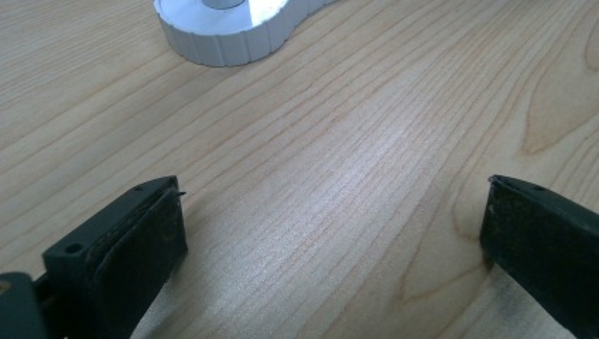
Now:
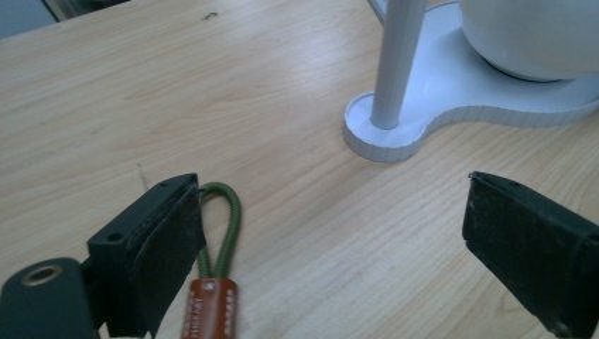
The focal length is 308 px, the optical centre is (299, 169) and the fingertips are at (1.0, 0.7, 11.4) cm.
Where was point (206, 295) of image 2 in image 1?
out of view
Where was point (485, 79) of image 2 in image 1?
out of view
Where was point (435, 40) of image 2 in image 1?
out of view
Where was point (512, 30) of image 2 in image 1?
out of view
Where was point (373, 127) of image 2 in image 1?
[204, 8]
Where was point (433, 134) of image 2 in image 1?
[313, 17]
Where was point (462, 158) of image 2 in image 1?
[355, 50]
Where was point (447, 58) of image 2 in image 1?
out of view
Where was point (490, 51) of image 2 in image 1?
out of view
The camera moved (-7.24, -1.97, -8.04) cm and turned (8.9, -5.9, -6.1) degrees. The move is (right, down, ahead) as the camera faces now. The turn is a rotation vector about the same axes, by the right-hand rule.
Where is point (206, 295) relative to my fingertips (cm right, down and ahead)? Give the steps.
In image 1: out of view, so can't triangulate
Depth by eye ≈ 15.7 cm
Right of the camera = (x − centre x) × depth ÷ focal length = (206 − 299) × 15.7 ÷ 308 = -4.7 cm
Down from the camera = (y − centre y) × depth ÷ focal length = (295 − 169) × 15.7 ÷ 308 = 6.4 cm
Offset = (right, down, depth) − fingertips = (-4.7, 6.4, 15.7) − (1.0, 0.7, 11.4) = (-5.7, 5.7, 4.3) cm
Between the fingers? no
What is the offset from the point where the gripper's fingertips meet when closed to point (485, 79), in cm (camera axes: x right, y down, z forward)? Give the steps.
In image 1: out of view, so can't triangulate
Depth by eye ≈ 24.4 cm
Right of the camera ≈ 14.9 cm
Down from the camera ≈ -7.2 cm
Offset = (right, down, depth) − fingertips = (14.9, -7.2, 24.4) − (1.0, 0.7, 11.4) = (13.9, -7.9, 13.0) cm
Between the fingers? no
